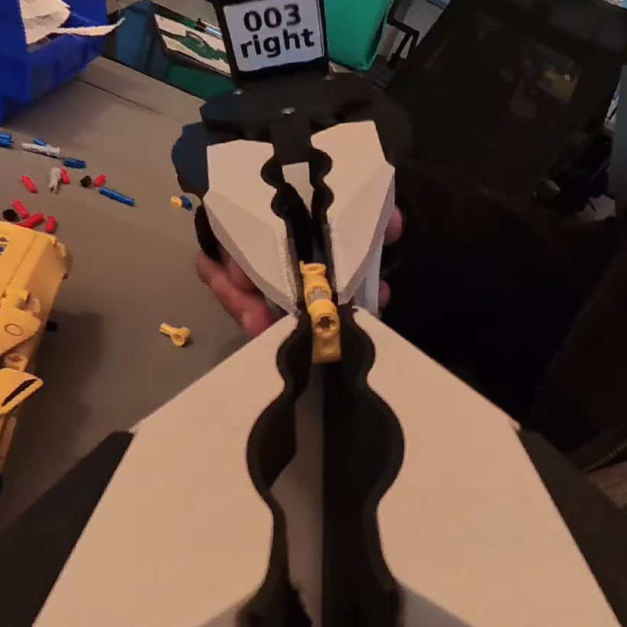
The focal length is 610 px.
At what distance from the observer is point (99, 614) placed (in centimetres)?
6.6

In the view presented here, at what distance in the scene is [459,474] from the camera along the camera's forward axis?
0.278ft

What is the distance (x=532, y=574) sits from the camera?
0.069 m

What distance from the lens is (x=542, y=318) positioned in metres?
0.356

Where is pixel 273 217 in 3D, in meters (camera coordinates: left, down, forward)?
(0.011, -0.027, 0.188)

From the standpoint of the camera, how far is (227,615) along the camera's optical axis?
65mm

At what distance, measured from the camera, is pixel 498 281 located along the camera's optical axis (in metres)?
0.349

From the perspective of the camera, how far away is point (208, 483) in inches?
3.30

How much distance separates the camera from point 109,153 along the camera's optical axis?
0.511 m

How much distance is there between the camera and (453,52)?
51.98 inches
